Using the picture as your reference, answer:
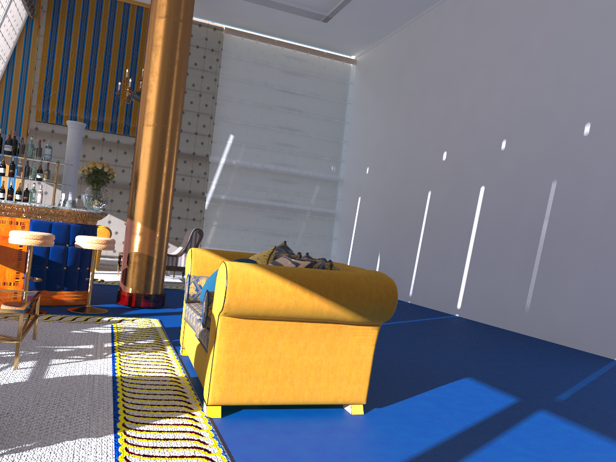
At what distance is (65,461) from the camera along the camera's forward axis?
2.12 m

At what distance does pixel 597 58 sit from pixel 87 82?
32.2ft

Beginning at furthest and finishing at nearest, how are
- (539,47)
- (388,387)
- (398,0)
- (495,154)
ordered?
(398,0)
(495,154)
(539,47)
(388,387)

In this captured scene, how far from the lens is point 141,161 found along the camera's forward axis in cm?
616

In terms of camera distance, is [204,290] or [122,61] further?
[122,61]

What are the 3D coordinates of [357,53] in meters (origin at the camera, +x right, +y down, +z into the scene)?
(0.95, -4.66, 13.56)

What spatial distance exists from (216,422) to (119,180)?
10.2m

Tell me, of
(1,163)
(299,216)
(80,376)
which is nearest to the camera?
(80,376)

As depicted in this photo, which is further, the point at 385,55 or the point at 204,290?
the point at 385,55

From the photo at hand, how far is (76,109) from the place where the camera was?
37.5ft

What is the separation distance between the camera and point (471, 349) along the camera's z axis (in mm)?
5747

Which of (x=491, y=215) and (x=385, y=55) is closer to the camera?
(x=491, y=215)

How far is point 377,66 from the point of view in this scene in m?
12.6

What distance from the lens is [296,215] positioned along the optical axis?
43.8 ft

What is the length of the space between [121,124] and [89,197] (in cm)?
654

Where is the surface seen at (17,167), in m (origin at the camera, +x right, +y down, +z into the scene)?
(-3.66, -0.84, 6.47)

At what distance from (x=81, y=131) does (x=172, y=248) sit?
5704mm

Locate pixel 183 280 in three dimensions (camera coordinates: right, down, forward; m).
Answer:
(-2.52, 0.80, 9.88)

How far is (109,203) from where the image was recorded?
39.0ft

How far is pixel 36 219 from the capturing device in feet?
18.2

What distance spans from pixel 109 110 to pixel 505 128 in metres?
8.30

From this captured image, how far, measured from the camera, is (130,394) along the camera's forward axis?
3034 mm

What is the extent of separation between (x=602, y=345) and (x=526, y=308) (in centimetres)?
127
